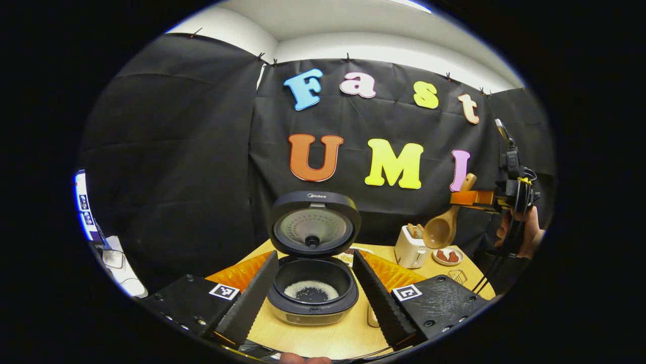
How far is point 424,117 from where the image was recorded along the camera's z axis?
2.501 feet

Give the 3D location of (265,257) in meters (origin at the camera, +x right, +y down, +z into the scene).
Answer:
(-0.051, 0.075, 0.124)

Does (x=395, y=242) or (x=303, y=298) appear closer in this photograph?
(x=303, y=298)

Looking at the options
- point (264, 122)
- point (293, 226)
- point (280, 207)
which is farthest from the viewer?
point (264, 122)

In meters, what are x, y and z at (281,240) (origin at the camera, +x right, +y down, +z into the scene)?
(-0.106, 0.171, 0.393)

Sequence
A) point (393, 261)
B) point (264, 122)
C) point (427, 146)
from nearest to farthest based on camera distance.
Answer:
point (393, 261), point (427, 146), point (264, 122)

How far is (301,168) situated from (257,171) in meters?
0.29

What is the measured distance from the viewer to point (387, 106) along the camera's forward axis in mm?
810

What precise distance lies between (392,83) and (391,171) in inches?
25.91

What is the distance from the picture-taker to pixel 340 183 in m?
0.90

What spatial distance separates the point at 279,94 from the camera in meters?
0.90

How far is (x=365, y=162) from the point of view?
0.88 meters

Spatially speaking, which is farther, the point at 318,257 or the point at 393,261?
the point at 393,261

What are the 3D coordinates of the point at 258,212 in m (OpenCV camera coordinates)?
(-0.424, 0.221, 1.003)

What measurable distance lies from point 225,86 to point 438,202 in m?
1.47

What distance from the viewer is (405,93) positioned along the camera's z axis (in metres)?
0.76

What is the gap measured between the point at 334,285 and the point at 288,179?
0.71m

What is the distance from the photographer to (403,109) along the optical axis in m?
0.79

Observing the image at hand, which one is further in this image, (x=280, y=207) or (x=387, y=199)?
(x=387, y=199)

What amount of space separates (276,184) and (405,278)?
93.4 centimetres

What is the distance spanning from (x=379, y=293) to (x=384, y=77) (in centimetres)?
117.1

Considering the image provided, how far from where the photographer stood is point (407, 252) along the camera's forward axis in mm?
524

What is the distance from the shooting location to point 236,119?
0.78m
